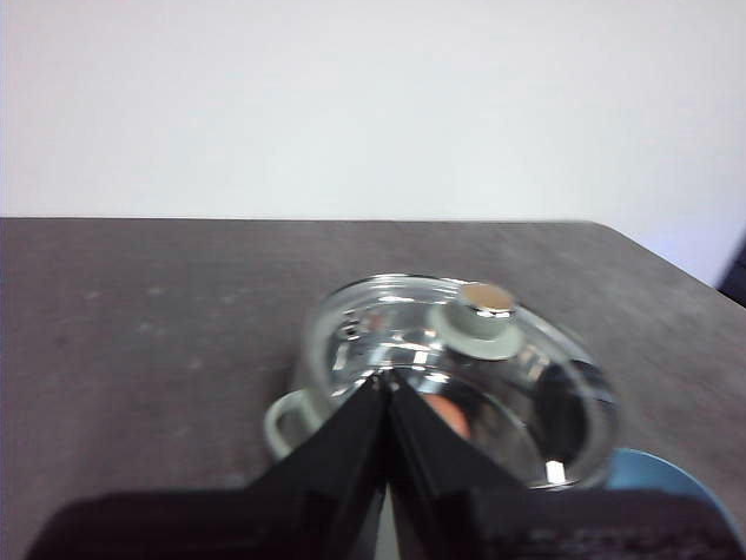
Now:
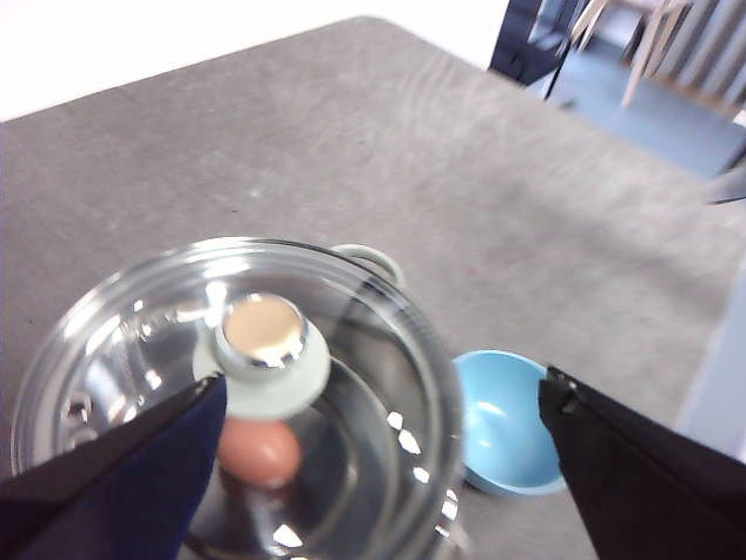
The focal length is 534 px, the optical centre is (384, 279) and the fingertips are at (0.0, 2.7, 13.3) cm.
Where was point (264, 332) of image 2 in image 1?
[486, 300]
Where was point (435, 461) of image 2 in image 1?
[594, 454]
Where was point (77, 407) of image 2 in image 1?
[349, 331]
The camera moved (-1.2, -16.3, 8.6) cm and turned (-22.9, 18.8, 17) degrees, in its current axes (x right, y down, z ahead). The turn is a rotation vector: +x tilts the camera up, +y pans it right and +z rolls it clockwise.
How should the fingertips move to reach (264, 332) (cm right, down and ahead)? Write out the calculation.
In image 1: (486, 300)
Lens distortion: small
Without the rotation = (486, 300) rotated by (22.9, -18.8, -17) degrees = (278, 73)
Parallax in y = 73 - 332 = -259 px
Pixels from centre = 73 - 279 = -206 px
Depth = (focal length · move down - pixels from centre · move ahead) / parallax = (534 · (-16.3) - (-206) · 8.6) / (-259) = (-8704.2 - (-1771.6)) / (-259) = -6932.6 / (-259) = 26.8 cm
Right of the camera = (x - centre x) · depth / focal length = (264 - 384) · 26.8 / 534 = -6.0 cm
Down from the camera = (y - centre y) · depth / focal length = (332 - 279) · 26.8 / 534 = 2.7 cm
From the fingertips = (right, down, depth) - fingertips = (-6.0, 2.7, 26.8) - (0.0, 2.7, 13.3) = (-6.0, 0.0, 13.5) cm
Would the fingertips close on that exact spot? no
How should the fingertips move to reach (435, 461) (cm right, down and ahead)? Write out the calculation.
In image 1: (594, 454)
Lens distortion: small
Without the rotation = (594, 454) rotated by (22.9, -18.8, -17) degrees = (413, 194)
Parallax in y = 194 - 461 = -267 px
Pixels from centre = 194 - 279 = -85 px
Depth = (focal length · move down - pixels from centre · move ahead) / parallax = (534 · (-16.3) - (-85) · 8.6) / (-267) = (-8704.2 - (-731)) / (-267) = -7973.2 / (-267) = 29.9 cm
Right of the camera = (x - centre x) · depth / focal length = (435 - 384) · 29.9 / 534 = 2.9 cm
Down from the camera = (y - centre y) · depth / focal length = (461 - 279) · 29.9 / 534 = 10.2 cm
From the fingertips = (right, down, depth) - fingertips = (2.9, 10.2, 29.9) - (0.0, 2.7, 13.3) = (2.9, 7.5, 16.6) cm
Would the fingertips close on that exact spot? no
